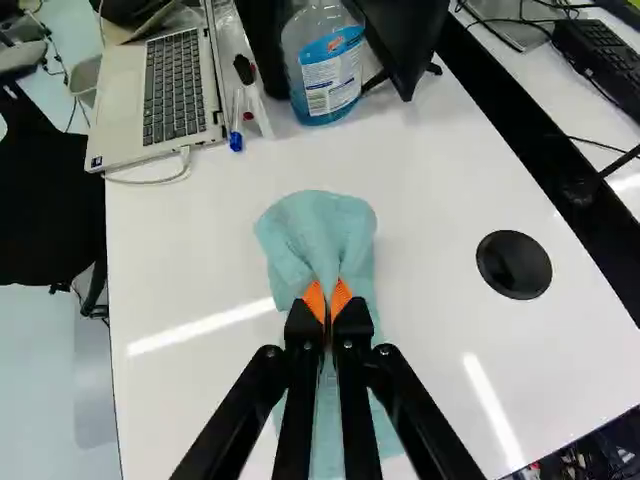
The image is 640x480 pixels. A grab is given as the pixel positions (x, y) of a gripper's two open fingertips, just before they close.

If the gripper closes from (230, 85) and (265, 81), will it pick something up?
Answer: Yes

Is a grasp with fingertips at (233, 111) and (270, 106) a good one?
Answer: No

